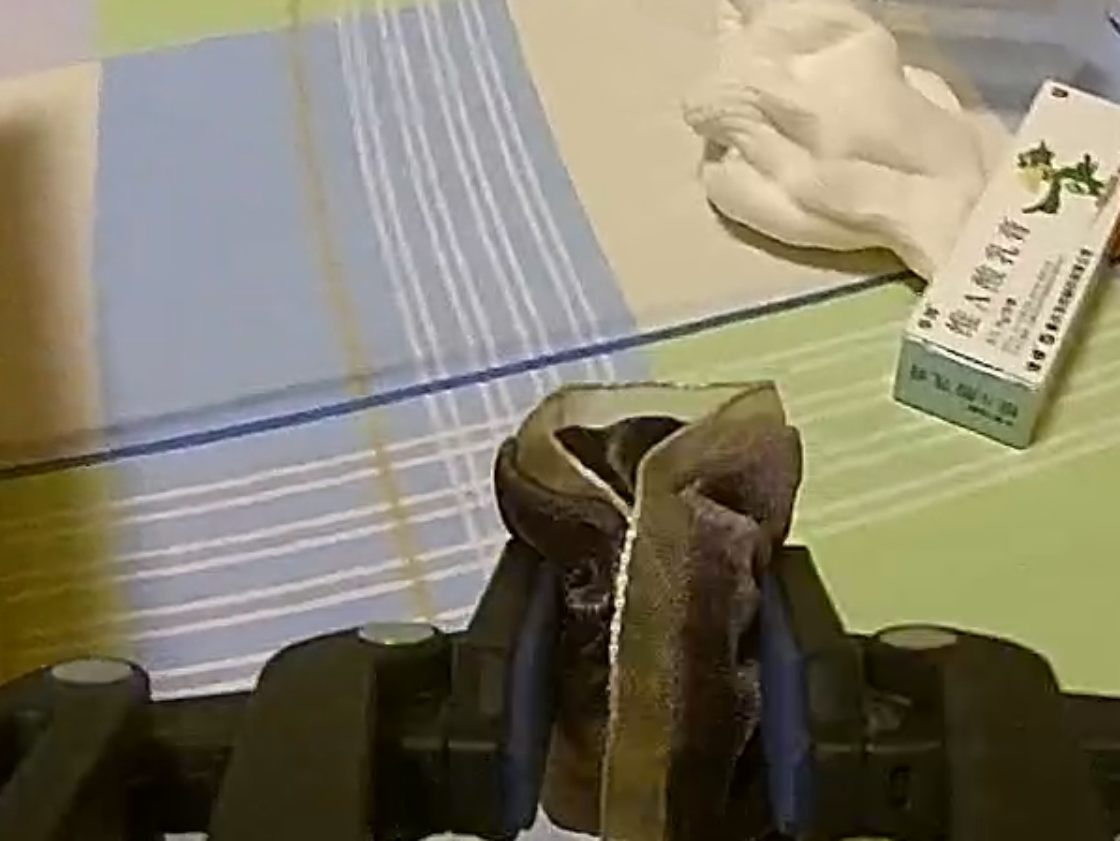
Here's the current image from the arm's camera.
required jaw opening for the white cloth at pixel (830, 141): 8.6 centimetres
